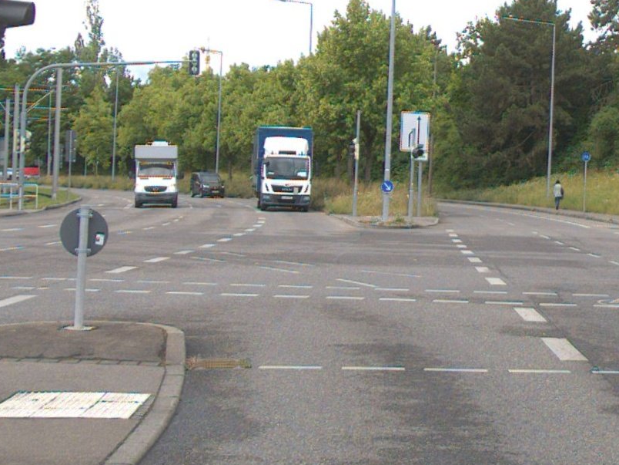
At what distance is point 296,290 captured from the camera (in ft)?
56.8

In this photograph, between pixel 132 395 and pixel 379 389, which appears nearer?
pixel 132 395

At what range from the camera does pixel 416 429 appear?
7713 millimetres

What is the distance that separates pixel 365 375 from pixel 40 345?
9.30 ft

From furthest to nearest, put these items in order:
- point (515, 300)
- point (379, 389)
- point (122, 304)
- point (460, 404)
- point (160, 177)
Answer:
point (160, 177)
point (515, 300)
point (122, 304)
point (379, 389)
point (460, 404)

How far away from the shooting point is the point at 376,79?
62.4 meters

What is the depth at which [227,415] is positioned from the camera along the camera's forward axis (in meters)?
8.23

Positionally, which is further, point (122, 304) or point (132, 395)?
point (122, 304)

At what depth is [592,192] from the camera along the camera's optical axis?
75143mm

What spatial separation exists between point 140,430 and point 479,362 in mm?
3749

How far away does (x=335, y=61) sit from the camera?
2481 inches

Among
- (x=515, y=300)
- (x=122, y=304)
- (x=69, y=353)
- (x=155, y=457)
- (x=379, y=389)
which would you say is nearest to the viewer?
(x=155, y=457)

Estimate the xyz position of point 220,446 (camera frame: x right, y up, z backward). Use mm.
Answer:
(-502, -1172, -7322)

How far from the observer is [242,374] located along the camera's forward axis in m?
10.0

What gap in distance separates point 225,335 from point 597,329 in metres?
3.90

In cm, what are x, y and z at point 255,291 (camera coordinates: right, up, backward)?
(-73, -76, -1725)

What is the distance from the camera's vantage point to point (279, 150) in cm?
5848

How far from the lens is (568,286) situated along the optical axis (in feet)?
61.0

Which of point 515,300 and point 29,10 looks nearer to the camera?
point 29,10

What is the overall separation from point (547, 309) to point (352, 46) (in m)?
49.0

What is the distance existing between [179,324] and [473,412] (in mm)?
5325

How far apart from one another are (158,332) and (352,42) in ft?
170

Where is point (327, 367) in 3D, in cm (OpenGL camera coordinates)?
(15, -105, -1025)
